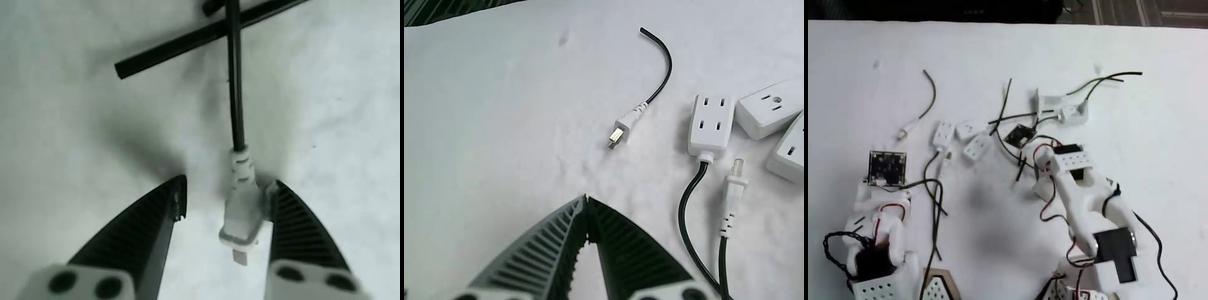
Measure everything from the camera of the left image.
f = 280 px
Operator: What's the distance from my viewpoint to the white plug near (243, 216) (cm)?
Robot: Close to 12.7 cm.
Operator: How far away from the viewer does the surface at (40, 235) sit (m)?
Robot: Close to 0.145 m.
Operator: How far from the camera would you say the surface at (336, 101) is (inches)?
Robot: About 4.5 in from the camera.
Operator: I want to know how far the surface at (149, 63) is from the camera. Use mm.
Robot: Its depth is about 104 mm.
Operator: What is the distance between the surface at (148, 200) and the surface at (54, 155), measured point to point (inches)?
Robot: My estimate is 1.9 in.
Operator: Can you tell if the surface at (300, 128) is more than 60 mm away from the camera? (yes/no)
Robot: Yes
